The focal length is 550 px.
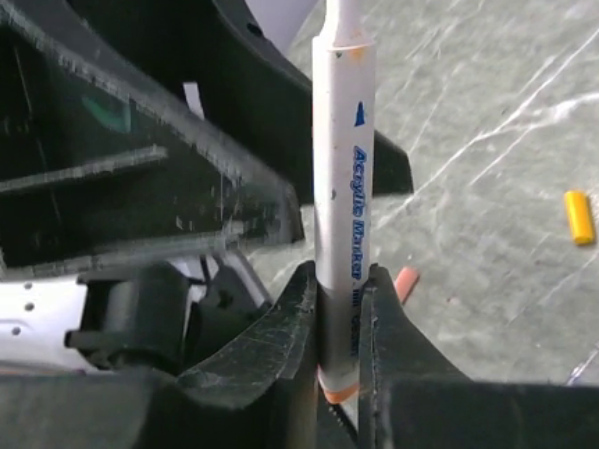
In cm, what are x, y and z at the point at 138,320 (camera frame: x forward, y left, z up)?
(41.0, 11.5, -6.9)

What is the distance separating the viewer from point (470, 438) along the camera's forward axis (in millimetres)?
31

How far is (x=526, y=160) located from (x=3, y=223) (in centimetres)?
31.0

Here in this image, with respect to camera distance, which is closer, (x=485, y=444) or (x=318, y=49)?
(x=485, y=444)

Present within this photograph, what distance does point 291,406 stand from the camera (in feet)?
0.207

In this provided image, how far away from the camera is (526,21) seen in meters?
0.391

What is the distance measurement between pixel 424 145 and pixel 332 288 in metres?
0.329

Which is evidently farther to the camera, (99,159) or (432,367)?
(99,159)

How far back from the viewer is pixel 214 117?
0.648 ft

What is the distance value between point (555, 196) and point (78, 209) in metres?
0.282

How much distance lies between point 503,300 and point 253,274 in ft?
0.921

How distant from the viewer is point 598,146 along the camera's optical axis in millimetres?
315

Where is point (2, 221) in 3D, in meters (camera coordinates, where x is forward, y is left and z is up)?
(0.142, 0.072, 0.001)

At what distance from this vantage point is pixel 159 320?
0.417 m

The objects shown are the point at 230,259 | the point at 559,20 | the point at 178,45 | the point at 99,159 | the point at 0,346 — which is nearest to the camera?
the point at 99,159

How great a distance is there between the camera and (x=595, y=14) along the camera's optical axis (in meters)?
0.347

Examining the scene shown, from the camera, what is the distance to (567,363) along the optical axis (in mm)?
288

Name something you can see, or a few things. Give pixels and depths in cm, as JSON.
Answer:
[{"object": "yellow cap", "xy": [578, 217], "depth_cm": 30.2}, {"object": "white-barrelled pen", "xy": [341, 148], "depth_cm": 10.4}]
